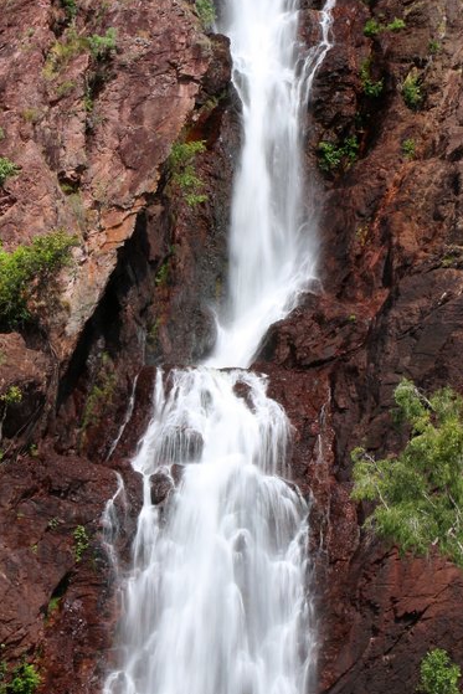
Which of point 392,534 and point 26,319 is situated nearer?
point 392,534

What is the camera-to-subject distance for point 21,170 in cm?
3529

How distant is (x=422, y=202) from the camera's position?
3761 cm

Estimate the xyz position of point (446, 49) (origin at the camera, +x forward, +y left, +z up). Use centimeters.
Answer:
(4271, -836, 1159)

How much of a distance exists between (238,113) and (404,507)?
26072 millimetres

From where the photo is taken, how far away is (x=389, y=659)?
28480 millimetres

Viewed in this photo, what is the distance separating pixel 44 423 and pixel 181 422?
13.2ft

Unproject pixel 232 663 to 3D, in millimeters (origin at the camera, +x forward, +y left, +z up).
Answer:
(29187, -43, -8032)

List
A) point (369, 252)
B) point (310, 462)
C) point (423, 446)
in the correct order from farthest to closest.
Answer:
1. point (369, 252)
2. point (310, 462)
3. point (423, 446)

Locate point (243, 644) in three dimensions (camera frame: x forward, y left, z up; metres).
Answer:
(29.48, -0.33, -7.65)

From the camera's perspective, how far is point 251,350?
3751cm

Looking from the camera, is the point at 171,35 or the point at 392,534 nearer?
the point at 392,534

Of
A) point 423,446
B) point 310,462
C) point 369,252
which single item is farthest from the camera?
point 369,252

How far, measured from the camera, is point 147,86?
1510 inches

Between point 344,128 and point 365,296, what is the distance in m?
8.79

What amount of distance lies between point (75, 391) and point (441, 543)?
1866 centimetres

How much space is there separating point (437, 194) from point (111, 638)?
58.7ft

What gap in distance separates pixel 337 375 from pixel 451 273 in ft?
15.5

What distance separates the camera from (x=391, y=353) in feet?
110

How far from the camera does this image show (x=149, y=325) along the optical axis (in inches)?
1532

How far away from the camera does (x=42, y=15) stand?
131ft

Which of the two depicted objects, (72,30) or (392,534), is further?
(72,30)

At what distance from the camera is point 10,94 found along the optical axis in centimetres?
3720
